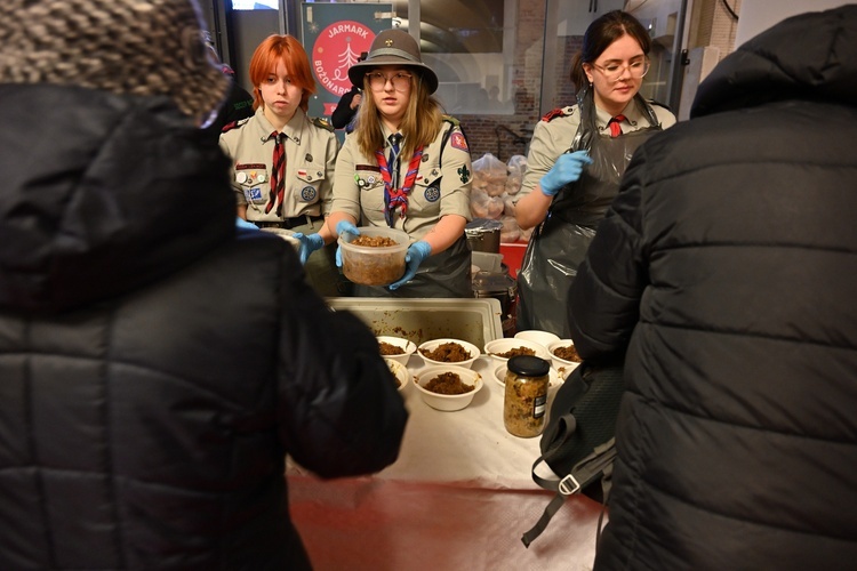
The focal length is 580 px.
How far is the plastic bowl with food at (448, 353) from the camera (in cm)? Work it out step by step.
Opposite edges: (417, 350), (480, 355)
Real span ≈ 20.0 cm
Apparent span = √((480 − 417)² + (355 − 350)²) = 63 px
Distance from the camera = focal length × real span / apparent span = 580 × 20.0 / 63 = 184.1 cm
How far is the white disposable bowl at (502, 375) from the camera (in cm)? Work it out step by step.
Opposite edges: (493, 376), (561, 377)
Real span ≈ 20.0 cm
Apparent span = √((561 − 493)² + (377 − 376)²) = 68 px
Distance from the camera = focal length × real span / apparent span = 580 × 20.0 / 68 = 170.6 cm
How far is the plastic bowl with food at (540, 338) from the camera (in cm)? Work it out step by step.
Opposite edges: (514, 335), (560, 340)
Real span ≈ 16.2 cm
Apparent span = √((560 − 514)² + (340 − 335)²) = 46 px
Distance from the camera = focal length × real span / apparent span = 580 × 16.2 / 46 = 204.3 cm
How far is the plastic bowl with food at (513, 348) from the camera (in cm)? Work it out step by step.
Opposite edges: (485, 353), (547, 348)
Real span ≈ 20.4 cm
Apparent span = √((547 − 485)² + (353 − 348)²) = 62 px
Distance from the camera = focal length × real span / apparent span = 580 × 20.4 / 62 = 190.8 cm
